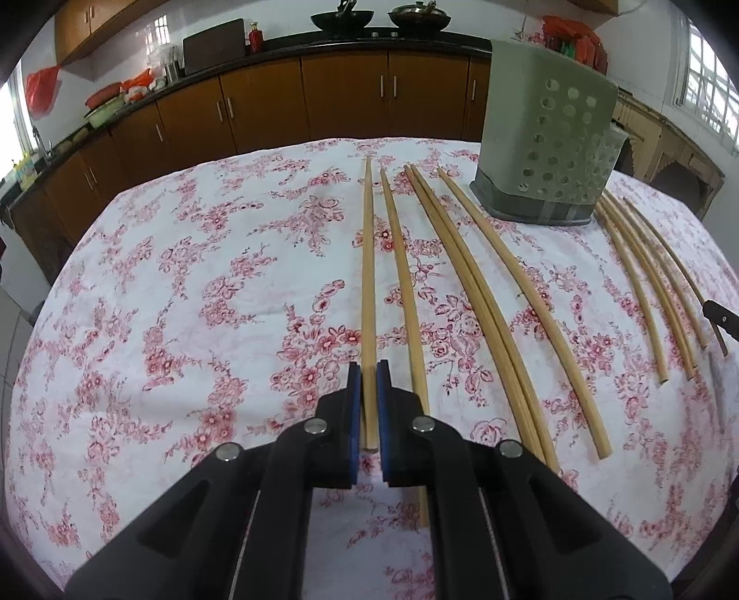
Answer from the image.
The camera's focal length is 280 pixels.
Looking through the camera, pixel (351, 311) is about 0.157 m away.
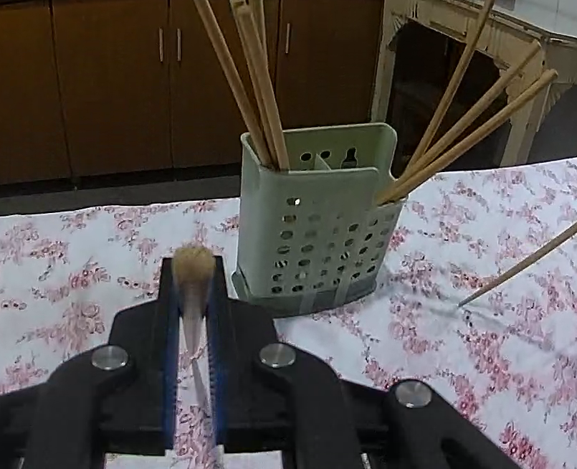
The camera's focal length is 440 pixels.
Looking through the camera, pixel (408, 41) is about 1.564 m away.
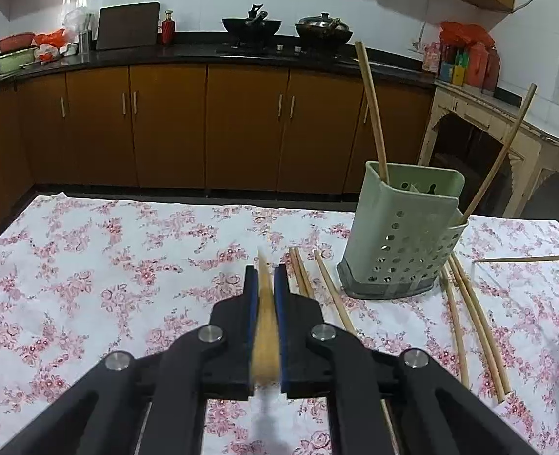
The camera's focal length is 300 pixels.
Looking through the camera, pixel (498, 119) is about 0.886 m away.
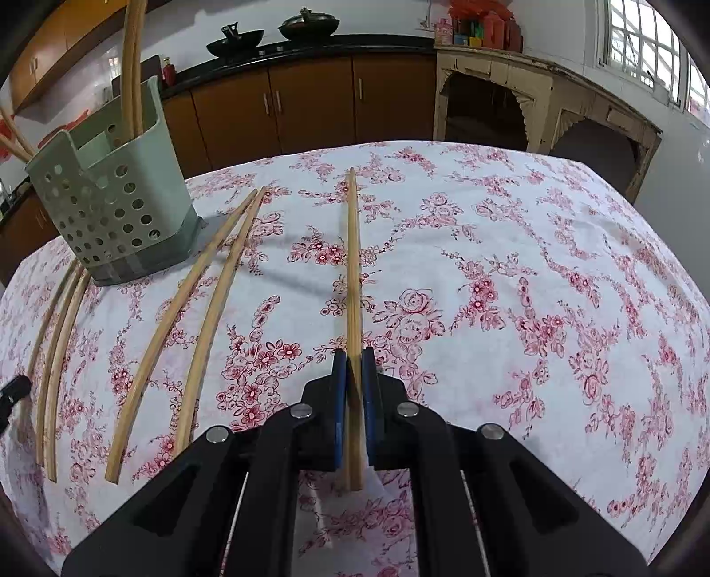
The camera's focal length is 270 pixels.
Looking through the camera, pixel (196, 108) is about 0.935 m away.
